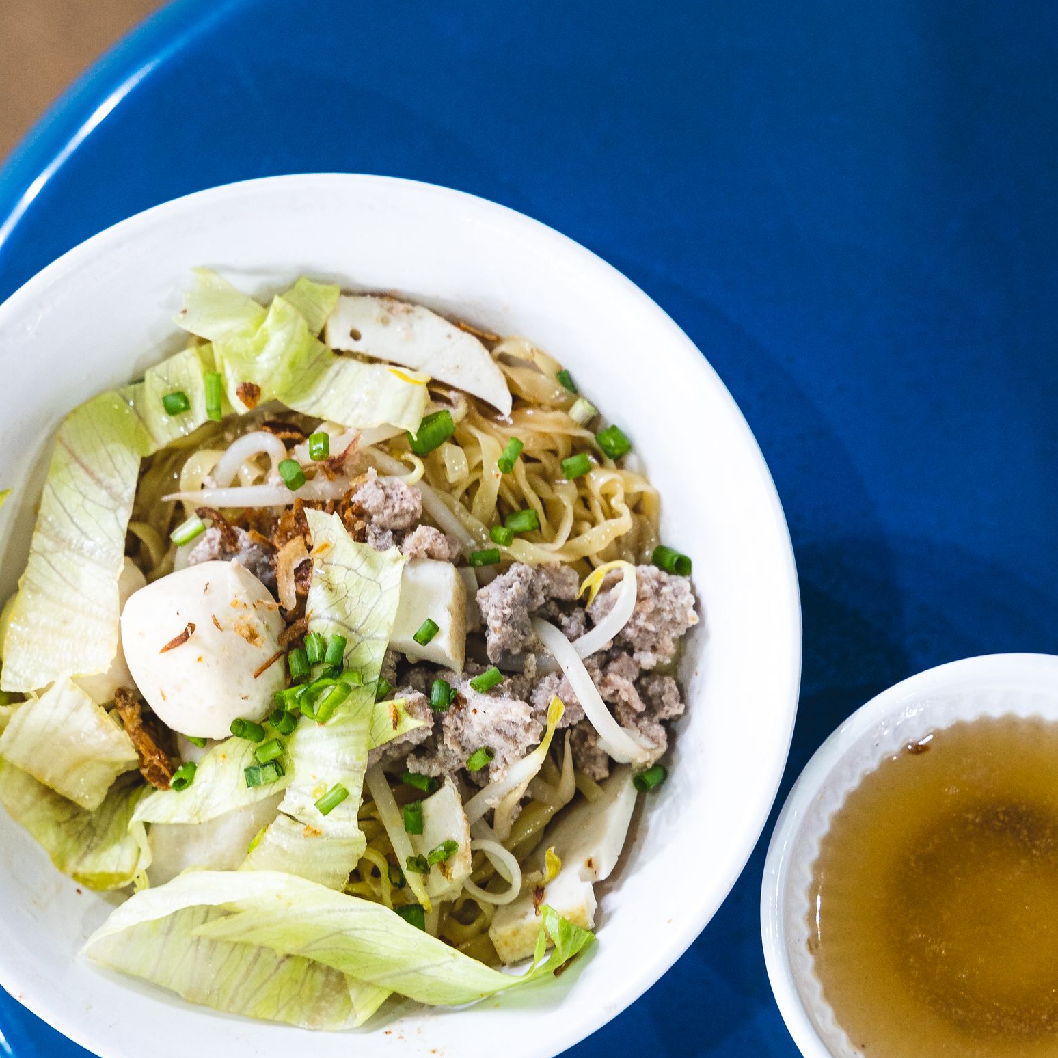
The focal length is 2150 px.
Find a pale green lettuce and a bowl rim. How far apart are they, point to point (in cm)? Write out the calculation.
Pale green lettuce: pixel (290, 934), depth ~ 41.6 cm
Bowl rim: pixel (359, 186), depth ~ 41.3 cm
Gap across the image ~ 14.5 cm
Depth gap = 41.6 - 41.3 = 0.3 cm
Distance = sqrt(gap across the image**2 + depth gap**2) = sqrt(14.5**2 + 0.3**2) = 14.5 cm
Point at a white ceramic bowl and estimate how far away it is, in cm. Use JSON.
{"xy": [137, 331], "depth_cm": 43.6}
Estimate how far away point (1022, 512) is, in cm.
45.8
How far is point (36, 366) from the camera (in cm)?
42.5
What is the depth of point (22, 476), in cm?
43.8
